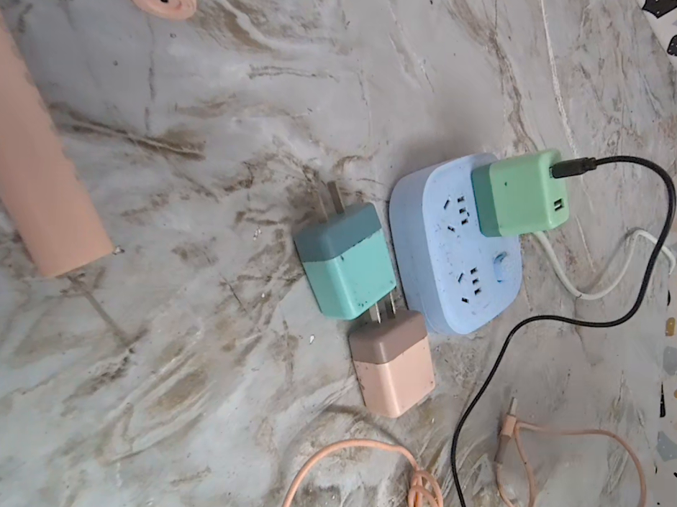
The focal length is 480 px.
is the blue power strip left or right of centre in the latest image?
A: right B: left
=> A
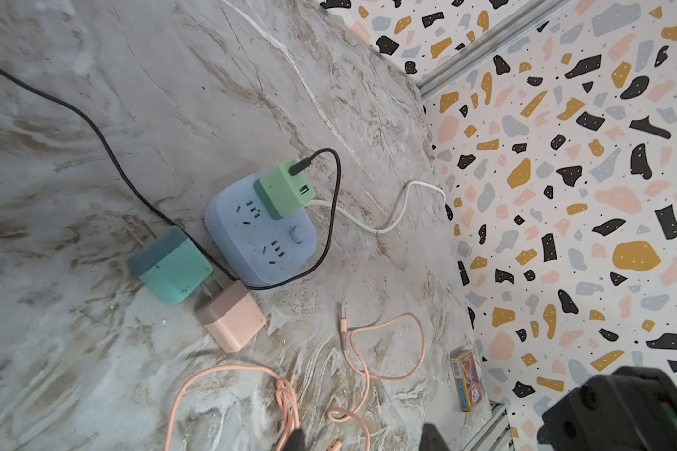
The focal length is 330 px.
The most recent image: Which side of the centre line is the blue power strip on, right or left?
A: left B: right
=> A
